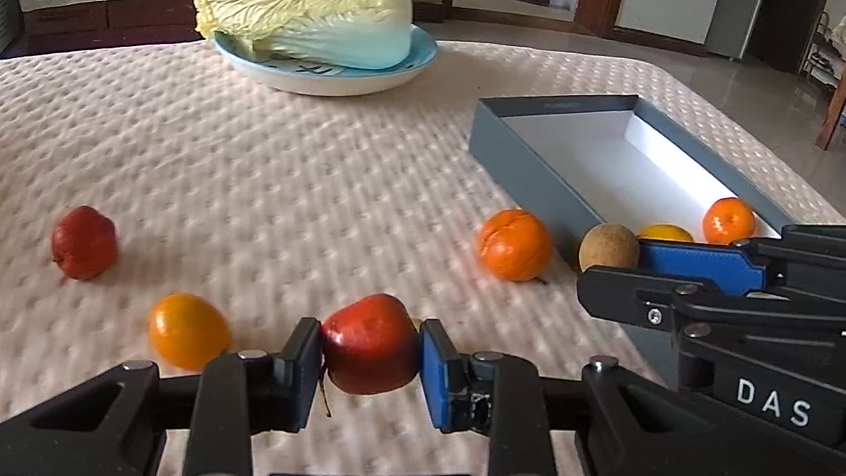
distance between the mandarin located at column 514, row 245 and the napa cabbage located at column 306, row 19 - 27 cm.
the mandarin - width - 4 cm.
the red apple vs the napa cabbage closest - The red apple.
more distant of the blue-rimmed plate / the mandarin - The blue-rimmed plate.
